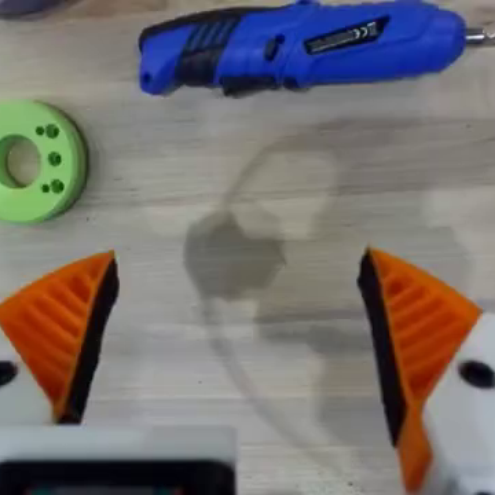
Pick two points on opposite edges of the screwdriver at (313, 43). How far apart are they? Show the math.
Real span ≈ 20.1 cm
Opposite edges: (139, 61), (466, 28)
Apparent span = √((466 − 139)² + (61 − 28)²) = 329 px
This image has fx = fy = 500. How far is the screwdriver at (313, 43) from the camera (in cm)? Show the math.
Depth = focal length × real span ÷ apparent span = 500 × 20.1 ÷ 329 = 30.5 cm
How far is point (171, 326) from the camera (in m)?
0.377
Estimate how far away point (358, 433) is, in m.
0.369
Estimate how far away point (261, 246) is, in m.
0.363
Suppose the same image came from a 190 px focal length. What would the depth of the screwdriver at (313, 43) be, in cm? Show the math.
Depth = focal length × real span ÷ apparent span = 190 × 20.1 ÷ 329 = 11.6 cm
